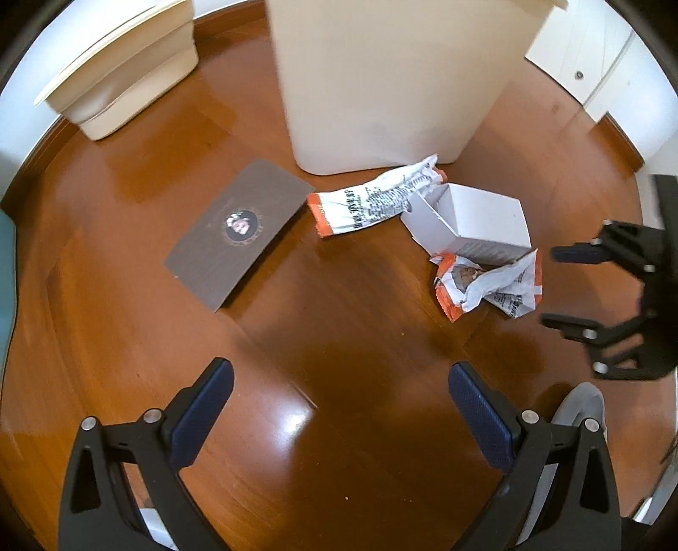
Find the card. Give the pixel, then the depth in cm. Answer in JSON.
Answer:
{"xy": [237, 228], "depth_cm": 21.2}

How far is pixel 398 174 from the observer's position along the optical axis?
216mm

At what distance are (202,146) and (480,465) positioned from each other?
19.78 inches

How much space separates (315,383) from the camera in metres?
0.209

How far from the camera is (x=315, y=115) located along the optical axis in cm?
19.1

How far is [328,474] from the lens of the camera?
186 mm

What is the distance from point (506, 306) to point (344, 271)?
0.168m

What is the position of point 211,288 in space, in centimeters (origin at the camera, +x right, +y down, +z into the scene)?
(-10.5, 0.3, 19.9)

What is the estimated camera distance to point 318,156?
244 millimetres

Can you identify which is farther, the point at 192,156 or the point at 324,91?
the point at 192,156

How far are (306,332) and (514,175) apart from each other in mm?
360

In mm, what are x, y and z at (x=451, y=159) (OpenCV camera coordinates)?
(142, -156, 276)

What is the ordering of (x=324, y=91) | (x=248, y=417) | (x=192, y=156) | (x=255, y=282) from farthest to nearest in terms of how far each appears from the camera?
(x=192, y=156) → (x=255, y=282) → (x=248, y=417) → (x=324, y=91)

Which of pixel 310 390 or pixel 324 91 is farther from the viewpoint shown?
pixel 310 390

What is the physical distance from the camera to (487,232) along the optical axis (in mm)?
194

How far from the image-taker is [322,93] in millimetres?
167

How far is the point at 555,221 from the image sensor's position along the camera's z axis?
28.2 centimetres

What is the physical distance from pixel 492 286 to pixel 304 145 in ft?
0.725
